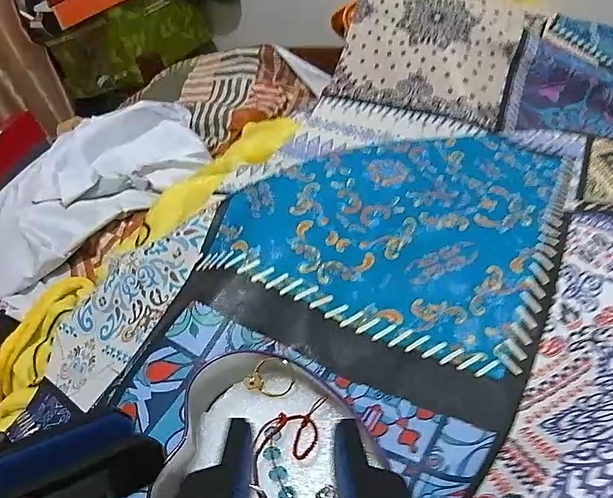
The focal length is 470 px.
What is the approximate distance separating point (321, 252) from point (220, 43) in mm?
1705

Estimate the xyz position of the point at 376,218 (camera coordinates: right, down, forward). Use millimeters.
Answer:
(47, -21, 312)

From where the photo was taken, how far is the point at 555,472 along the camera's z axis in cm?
14.4

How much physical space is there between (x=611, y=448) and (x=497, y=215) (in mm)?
184

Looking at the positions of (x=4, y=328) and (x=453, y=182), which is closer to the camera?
(x=453, y=182)

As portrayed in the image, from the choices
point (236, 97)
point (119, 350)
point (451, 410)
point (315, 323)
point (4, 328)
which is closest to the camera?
point (451, 410)

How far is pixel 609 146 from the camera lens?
0.367 m

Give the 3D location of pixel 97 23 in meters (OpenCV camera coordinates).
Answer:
(-0.655, -0.758, 1.279)

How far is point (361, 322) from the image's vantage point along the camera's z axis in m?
0.261

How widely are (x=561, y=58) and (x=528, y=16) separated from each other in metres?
0.091

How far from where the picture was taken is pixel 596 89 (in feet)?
1.633

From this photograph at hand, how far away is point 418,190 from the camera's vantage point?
1.076ft

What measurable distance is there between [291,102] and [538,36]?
0.546 m

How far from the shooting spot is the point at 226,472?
96mm

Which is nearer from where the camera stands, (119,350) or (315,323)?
(315,323)

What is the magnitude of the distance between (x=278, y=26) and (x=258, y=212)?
4.955 ft

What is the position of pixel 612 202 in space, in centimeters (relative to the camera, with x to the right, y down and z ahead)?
(24.1, -4.6, 31.2)

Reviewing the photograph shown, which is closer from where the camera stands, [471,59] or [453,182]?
[453,182]

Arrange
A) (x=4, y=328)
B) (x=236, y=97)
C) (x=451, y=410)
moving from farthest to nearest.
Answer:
(x=236, y=97)
(x=4, y=328)
(x=451, y=410)

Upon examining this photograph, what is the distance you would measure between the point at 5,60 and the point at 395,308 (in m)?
1.767

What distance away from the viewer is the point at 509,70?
51.7 centimetres

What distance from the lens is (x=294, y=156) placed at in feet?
1.740

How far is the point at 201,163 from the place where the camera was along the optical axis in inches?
28.43
